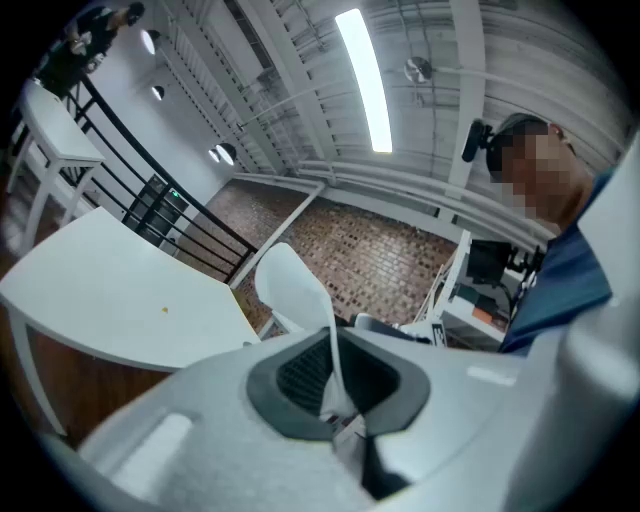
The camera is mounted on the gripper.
Please report the distance between the lens and the point at <343, 176>.
1.93 m

Estimate how far the point at <297, 135> lies from the point at <274, 200> in the physical scene.
1.28 m

Where along the depth axis is the point at <409, 277>, counting from the camera?
1.32 m

distance from the point at <343, 176> to the point at <370, 306>?
1.67 m

Given the point at <297, 135> and the point at <235, 308>, return the one closer to the camera.
The point at <235, 308>

What's the camera's distance to the point at <233, 248>?
2.52 m

For this image, is the camera closer to the point at <370, 306> or not, when compared with the point at <274, 200>?
Yes

